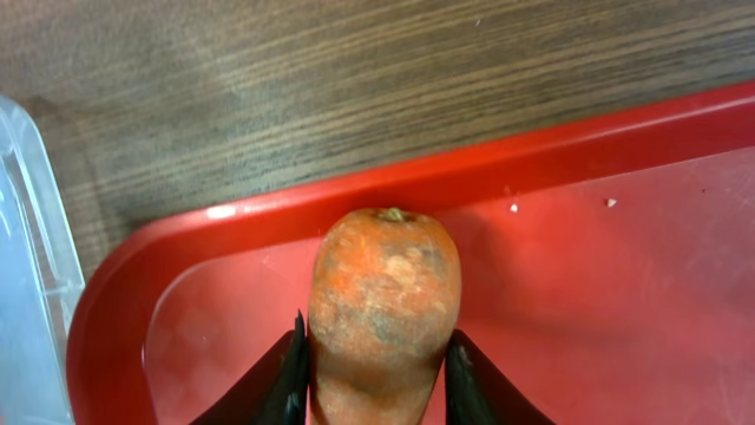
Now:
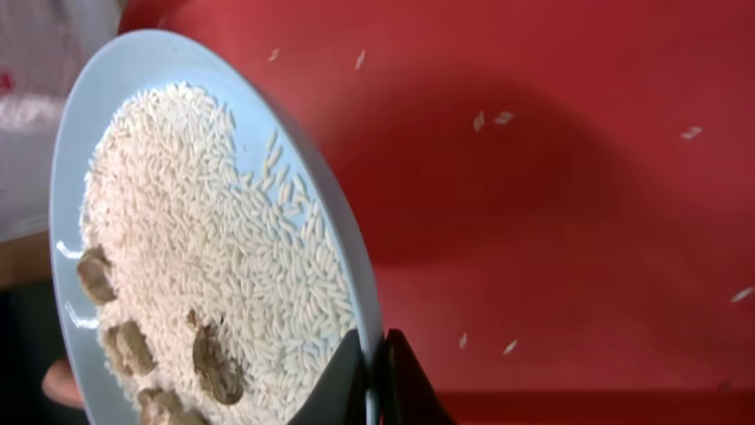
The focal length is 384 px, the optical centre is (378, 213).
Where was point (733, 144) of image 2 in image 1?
out of view
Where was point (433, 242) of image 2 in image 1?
out of view
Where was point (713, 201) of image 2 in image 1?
out of view
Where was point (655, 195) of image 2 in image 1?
out of view
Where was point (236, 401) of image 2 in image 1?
out of view
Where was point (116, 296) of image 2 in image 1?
out of view
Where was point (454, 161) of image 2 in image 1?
out of view
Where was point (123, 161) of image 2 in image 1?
out of view
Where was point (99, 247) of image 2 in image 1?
out of view
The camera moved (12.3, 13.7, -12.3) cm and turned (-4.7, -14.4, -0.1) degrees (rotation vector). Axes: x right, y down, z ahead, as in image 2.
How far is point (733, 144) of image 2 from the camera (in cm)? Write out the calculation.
Match in image 1: out of view, so can't triangulate
Depth ≈ 15.5 cm
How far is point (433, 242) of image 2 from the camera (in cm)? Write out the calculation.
Match in image 1: out of view, so can't triangulate
Depth ≈ 20.8 cm
